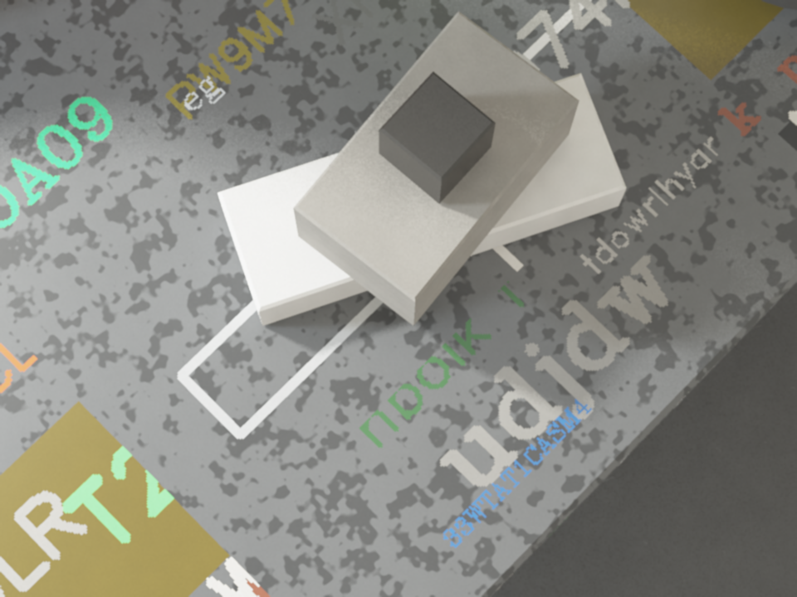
i need the depth for the block near (402, 217)
A) 301 millimeters
B) 171 millimeters
C) 531 millimeters
Answer:
C)
How far does the cube near (436, 137) lie from the point of view of this shot?
A) 512 millimeters
B) 275 millimeters
Answer:
A)
I'd like the distance from the camera to the spot at (737, 360).
A) 308 millimeters
B) 675 millimeters
C) 1478 millimeters
Answer:
C)
I need to know if the spot at (472, 149) is closer than 890 millimeters to the camera.
A) Yes
B) No
Answer:
A)
depth from camera for the spot at (416, 223)
A) 531 millimeters
B) 1164 millimeters
Answer:
A)
Please report the distance between the lens and the spot at (255, 565).
A) 563 millimeters
B) 388 millimeters
C) 816 millimeters
Answer:
A)
What is the depth value of the spot at (177, 243)?
A) 835 millimeters
B) 587 millimeters
Answer:
B)
dist the spot at (416, 223) to the block near (402, 217)?
Answer:
5 millimeters
